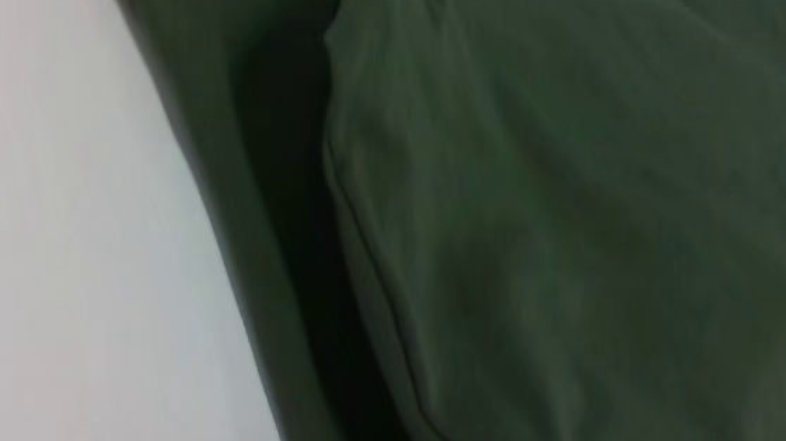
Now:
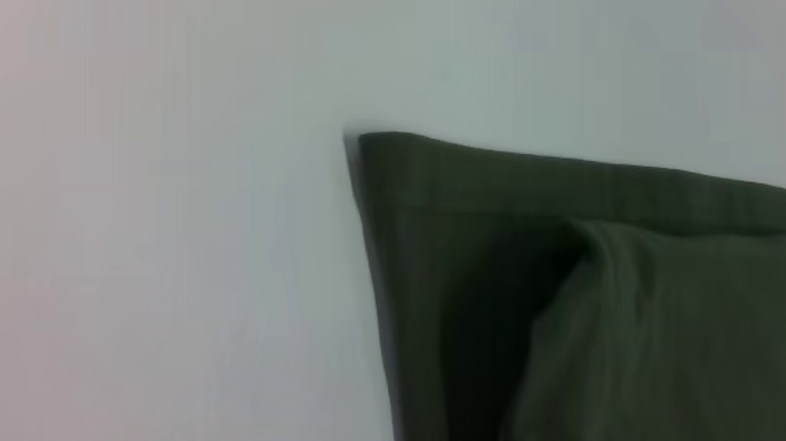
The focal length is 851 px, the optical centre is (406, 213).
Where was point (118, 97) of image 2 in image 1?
out of view
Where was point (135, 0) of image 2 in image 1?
out of view
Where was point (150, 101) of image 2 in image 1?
out of view
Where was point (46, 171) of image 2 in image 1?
out of view
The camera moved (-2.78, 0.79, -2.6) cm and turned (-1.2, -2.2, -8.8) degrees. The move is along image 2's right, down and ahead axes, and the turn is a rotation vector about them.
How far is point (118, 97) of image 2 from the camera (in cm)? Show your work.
Same point in image 1: out of view, so can't triangulate
Depth ~ 18.1 cm
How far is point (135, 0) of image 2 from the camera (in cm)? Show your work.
Same point in image 1: out of view, so can't triangulate
Depth ~ 18.9 cm
